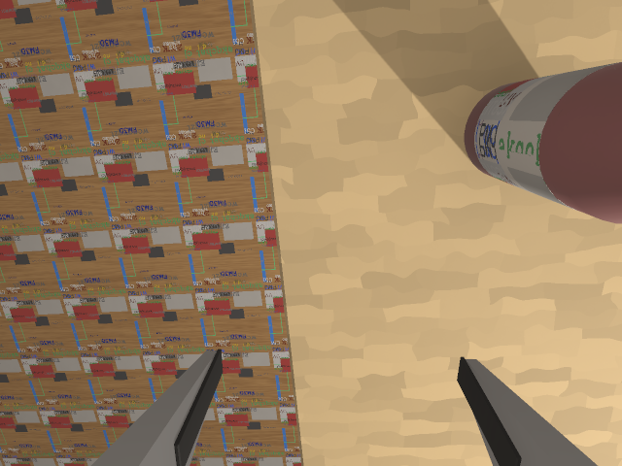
depth check: the bottle near (555, 138) vs the spot at pixel (15, 27), which is farther
A: the bottle near (555, 138)
B: the spot at pixel (15, 27)

B

9.7 inches: is the spot at pixel (497, 58) farther than that from the camera?
A: No
B: Yes

A

I need to know which of the spot at pixel (399, 95) and the spot at pixel (621, 331) is farther from the camera.
A: the spot at pixel (399, 95)
B: the spot at pixel (621, 331)

B

Tell me if the spot at pixel (217, 293) is farther away than the spot at pixel (281, 167).
A: Yes
B: No

A

Give me the depth of the spot at pixel (543, 180).
A: 1.7 inches
B: 4.8 inches
C: 2.9 inches

B

